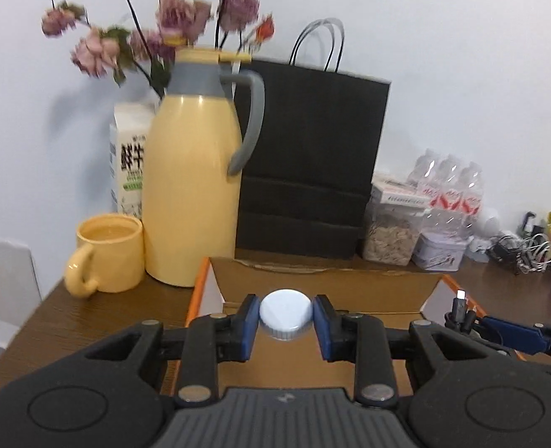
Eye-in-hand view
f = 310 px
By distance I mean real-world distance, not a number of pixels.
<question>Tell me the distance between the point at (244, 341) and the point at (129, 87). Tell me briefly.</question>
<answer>About 61.9 centimetres.</answer>
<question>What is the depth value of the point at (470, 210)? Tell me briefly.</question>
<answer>Roughly 61.0 centimetres.</answer>
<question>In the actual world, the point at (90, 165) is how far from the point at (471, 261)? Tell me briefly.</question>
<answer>90.5 centimetres</answer>
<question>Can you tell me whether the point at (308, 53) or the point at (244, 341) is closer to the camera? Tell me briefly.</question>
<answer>the point at (244, 341)</answer>
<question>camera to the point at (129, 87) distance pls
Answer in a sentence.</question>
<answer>I'd estimate 54.9 centimetres.</answer>
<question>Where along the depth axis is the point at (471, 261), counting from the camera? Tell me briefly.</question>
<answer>Maybe 63.6 centimetres.</answer>
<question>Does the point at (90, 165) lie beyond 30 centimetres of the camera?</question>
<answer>yep</answer>
